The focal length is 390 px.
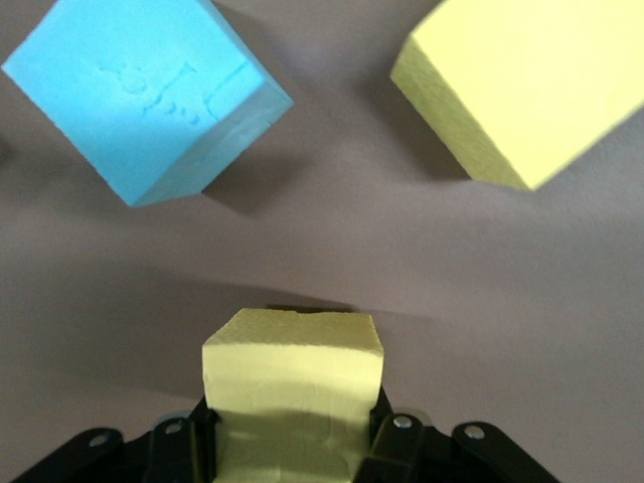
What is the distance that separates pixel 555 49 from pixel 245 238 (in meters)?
0.141

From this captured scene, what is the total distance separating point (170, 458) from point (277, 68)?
151 mm

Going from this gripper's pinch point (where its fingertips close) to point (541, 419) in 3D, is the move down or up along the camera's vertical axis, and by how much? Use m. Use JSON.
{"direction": "down", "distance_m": 0.031}

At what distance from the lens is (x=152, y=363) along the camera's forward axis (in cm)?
20.8

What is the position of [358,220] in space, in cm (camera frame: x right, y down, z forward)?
(1.6, -1.0, 18.3)

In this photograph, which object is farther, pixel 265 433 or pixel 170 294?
pixel 170 294

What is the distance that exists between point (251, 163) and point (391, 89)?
7.1 cm

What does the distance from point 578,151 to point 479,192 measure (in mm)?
62

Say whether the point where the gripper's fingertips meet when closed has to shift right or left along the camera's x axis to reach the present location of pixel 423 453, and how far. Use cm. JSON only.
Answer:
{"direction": "right", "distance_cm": 3.7}

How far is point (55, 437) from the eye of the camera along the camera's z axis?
224 millimetres

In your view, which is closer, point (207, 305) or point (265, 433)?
point (265, 433)

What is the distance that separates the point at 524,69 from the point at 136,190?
0.124m

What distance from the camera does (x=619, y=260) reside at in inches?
6.99

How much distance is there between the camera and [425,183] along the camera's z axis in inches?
6.96

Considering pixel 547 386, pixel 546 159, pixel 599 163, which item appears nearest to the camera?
pixel 546 159

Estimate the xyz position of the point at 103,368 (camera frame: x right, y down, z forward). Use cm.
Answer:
(-12.1, 6.9, 21.2)

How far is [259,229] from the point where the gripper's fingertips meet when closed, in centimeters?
7.3

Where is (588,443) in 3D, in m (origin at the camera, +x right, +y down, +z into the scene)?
(0.136, 0.104, 0.199)

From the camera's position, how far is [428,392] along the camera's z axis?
200 mm

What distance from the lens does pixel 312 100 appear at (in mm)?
172

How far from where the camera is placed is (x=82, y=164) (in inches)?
7.38

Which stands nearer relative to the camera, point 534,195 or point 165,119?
point 165,119

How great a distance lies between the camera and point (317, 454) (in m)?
0.121

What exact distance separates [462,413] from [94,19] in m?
0.227

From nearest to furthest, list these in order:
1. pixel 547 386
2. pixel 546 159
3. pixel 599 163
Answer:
pixel 546 159, pixel 599 163, pixel 547 386

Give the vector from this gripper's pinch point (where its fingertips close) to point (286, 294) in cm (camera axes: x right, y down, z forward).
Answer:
(-0.8, -3.4, 2.9)

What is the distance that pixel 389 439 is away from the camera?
106 mm
